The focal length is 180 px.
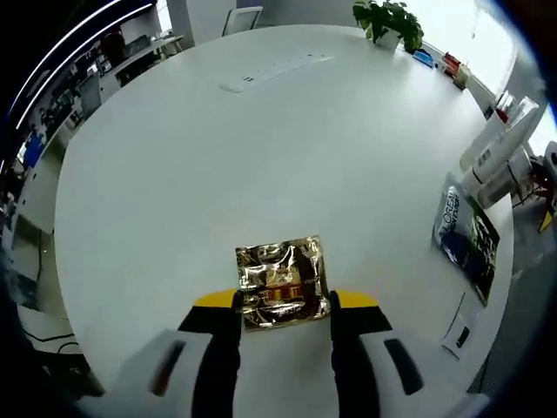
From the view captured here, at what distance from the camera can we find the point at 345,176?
0.549 feet

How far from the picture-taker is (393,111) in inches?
8.86

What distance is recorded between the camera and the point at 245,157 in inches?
6.99

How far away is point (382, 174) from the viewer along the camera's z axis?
0.169m

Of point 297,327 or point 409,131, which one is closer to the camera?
point 297,327

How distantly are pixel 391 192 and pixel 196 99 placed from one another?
0.306m

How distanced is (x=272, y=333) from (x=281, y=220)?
8.9cm

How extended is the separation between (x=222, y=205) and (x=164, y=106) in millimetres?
251

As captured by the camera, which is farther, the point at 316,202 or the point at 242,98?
the point at 242,98

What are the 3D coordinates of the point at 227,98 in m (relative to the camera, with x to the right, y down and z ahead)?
(-0.081, -0.163, 0.230)

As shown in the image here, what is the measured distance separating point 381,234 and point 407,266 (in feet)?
0.131

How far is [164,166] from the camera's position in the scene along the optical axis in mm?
176

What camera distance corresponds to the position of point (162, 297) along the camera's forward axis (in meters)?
0.118

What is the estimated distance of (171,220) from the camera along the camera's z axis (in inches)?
5.84

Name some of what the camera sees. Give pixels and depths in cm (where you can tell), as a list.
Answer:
- crinkled gold foil sachet (280, 280): 12.6 cm
- round white table (261, 148): 18.2 cm
- dark blue-and-green flat printed packet (467, 244)

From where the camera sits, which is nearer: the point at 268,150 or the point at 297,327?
the point at 297,327

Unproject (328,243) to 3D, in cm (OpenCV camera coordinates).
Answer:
(3.6, 2.7, 14.0)

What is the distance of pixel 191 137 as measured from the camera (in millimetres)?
195
